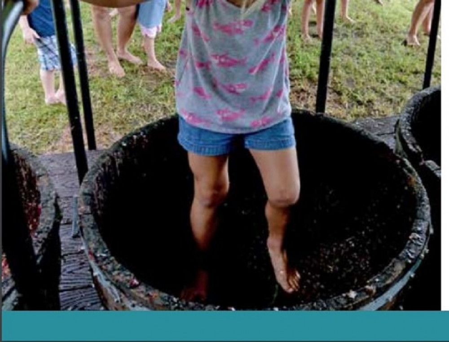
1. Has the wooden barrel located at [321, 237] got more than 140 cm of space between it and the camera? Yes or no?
Yes
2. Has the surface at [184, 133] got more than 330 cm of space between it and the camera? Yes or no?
No
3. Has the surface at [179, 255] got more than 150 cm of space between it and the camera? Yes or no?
Yes
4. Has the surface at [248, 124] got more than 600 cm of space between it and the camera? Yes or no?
No
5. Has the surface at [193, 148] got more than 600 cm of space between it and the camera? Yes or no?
No
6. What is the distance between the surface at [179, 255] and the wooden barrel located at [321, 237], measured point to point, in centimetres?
40.6 cm
